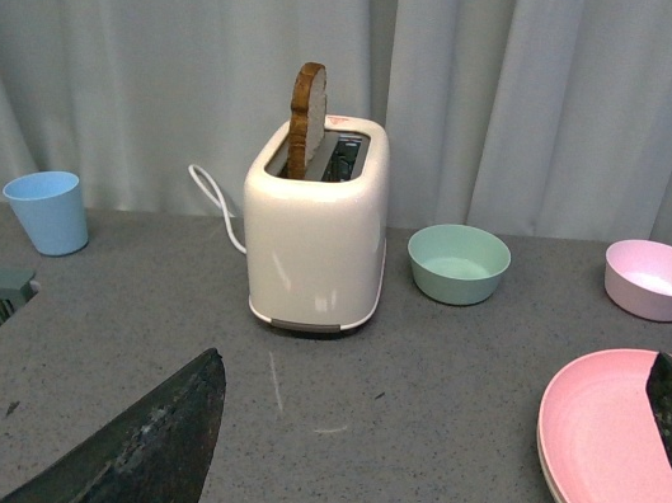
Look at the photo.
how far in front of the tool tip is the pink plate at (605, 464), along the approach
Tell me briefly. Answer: 0.192 m along the approach axis.
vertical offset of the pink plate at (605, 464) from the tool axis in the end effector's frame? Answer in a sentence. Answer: I'd say 0.262 m down.
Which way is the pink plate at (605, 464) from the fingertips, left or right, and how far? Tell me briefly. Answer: 0.164 m to the right, more or less.
